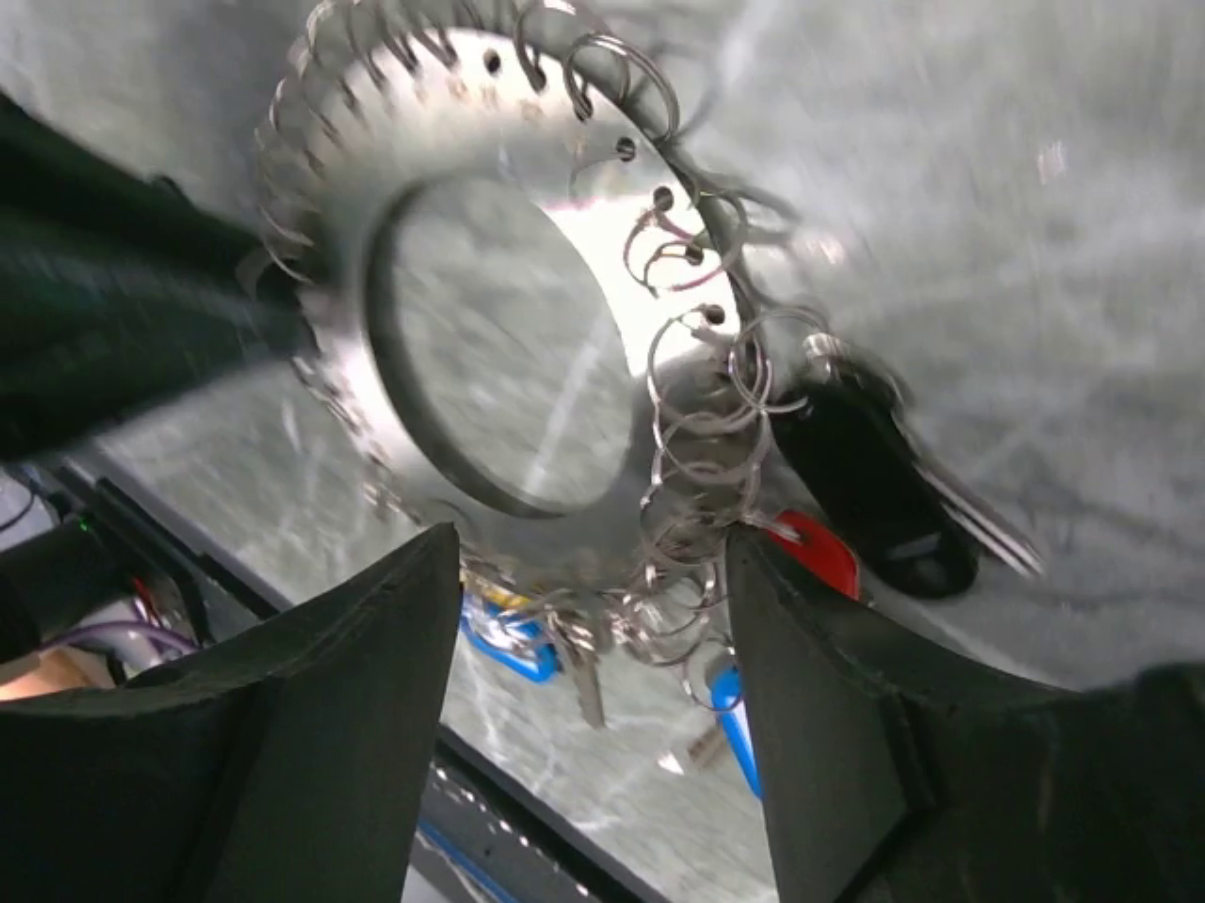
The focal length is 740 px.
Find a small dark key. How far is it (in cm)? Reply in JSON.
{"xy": [842, 443], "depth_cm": 13.5}
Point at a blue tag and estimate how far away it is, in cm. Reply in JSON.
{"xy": [533, 663], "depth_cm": 22.9}
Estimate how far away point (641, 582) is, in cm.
18.5
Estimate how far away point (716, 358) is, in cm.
14.5
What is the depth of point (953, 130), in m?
0.105
